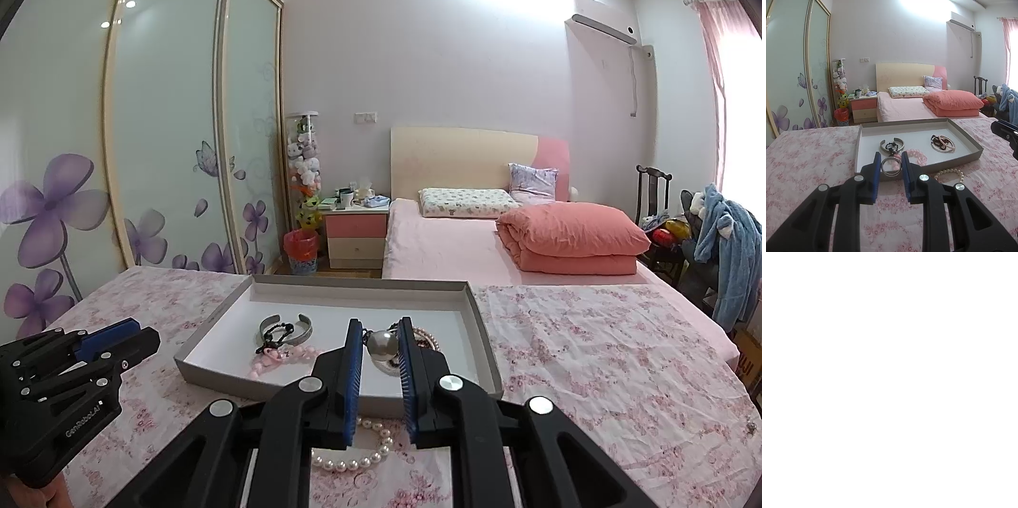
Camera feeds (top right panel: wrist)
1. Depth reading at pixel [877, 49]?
The camera is 1.88 metres from pixel [877, 49].
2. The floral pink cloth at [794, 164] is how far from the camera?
That's 0.24 metres.
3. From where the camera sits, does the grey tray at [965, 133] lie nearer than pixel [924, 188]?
No
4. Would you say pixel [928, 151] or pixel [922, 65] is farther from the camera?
That's pixel [922, 65].
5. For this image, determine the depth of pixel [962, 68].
2.27 metres.
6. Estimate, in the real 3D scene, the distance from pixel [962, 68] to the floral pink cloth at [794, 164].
I get 3.22 metres.
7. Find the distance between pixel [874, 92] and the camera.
Roughly 2.06 metres from the viewpoint.
